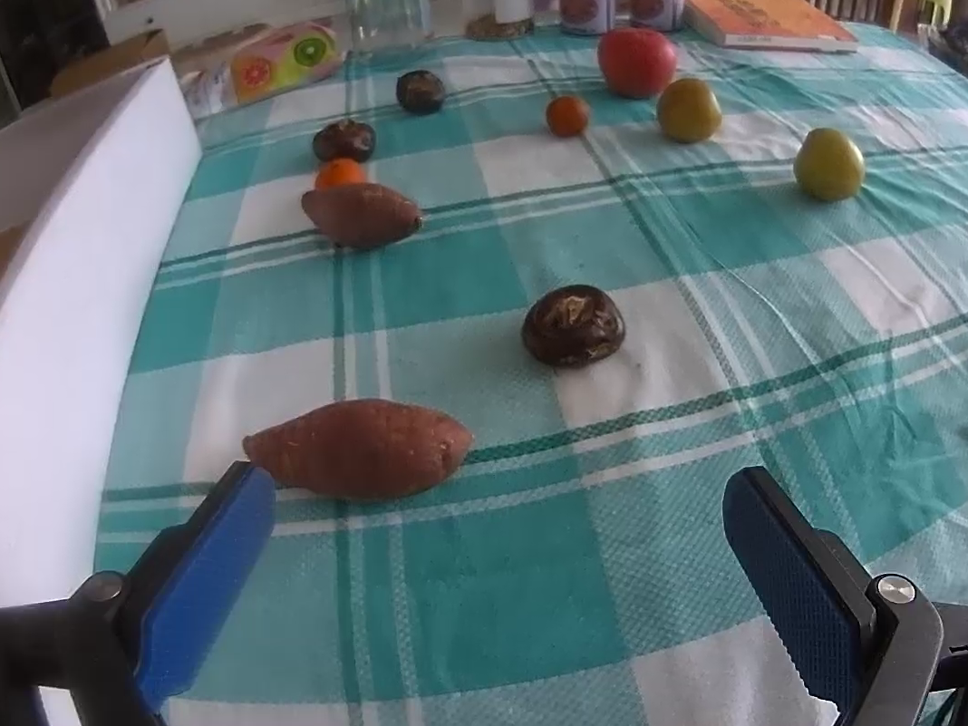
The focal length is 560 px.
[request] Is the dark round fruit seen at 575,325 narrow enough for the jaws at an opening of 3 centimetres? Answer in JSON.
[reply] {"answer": false}
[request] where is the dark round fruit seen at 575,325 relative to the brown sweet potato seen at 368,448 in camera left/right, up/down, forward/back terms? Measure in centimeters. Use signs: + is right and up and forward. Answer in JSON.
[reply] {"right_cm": 8.1, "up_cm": 4.3, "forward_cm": 5.0}
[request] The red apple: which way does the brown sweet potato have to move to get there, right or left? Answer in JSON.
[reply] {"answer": "right"}
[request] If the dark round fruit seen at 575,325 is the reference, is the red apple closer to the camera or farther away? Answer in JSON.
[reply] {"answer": "farther"}
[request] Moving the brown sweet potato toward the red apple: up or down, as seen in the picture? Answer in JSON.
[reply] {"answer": "up"}
